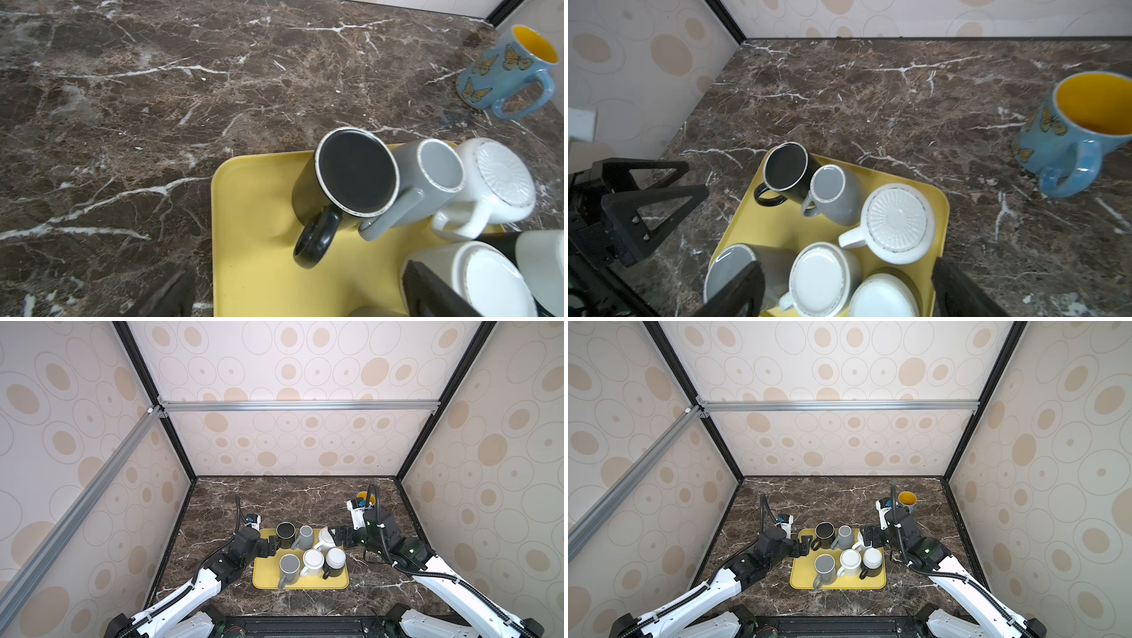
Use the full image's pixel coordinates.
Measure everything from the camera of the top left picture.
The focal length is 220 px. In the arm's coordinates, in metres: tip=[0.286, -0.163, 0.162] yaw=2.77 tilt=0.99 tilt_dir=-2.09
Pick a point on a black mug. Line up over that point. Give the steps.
Black mug: pixel (357, 175)
Spot straight below the gripper: (264, 281)
Error right in the picture ≈ 0.066 m
Error up in the picture ≈ 0.074 m
Picture right, in the arm's axes = (cos(yaw), sin(yaw)) = (cos(2.77), sin(2.77)) = (-0.932, 0.363)
Picture up, in the arm's axes = (-sin(yaw), cos(yaw)) = (-0.363, -0.932)
Move = error right × picture right + error up × picture up = 0.066 × (-0.932, 0.363) + 0.074 × (-0.363, -0.932) = (-0.088, -0.045) m
New position = tip + move = (0.286, -0.163) + (-0.088, -0.045) = (0.198, -0.208) m
Length of the move = √((-0.088)² + (-0.045)²) = 0.099 m
Lined up already (within 0.02 m)? 0.099 ≥ 0.02, so no
